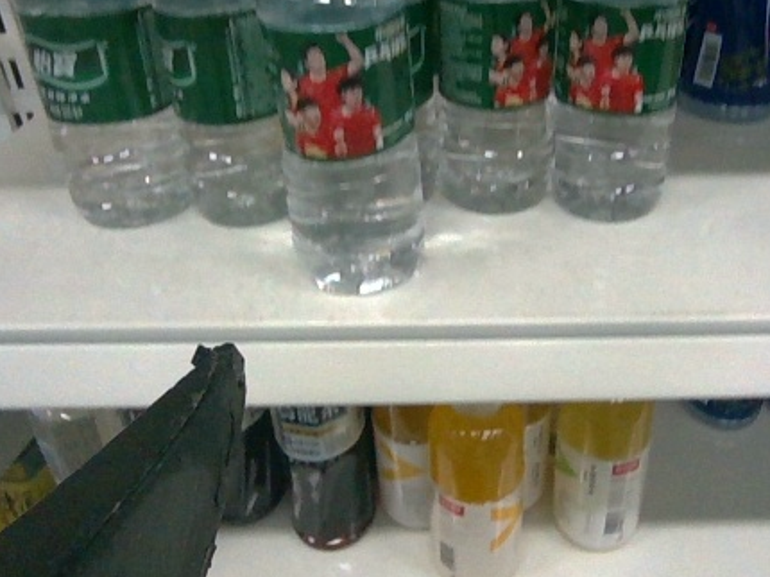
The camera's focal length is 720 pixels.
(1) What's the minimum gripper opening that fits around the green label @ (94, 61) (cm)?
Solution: About 5.5 cm.
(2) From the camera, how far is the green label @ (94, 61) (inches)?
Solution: About 13.0 in.
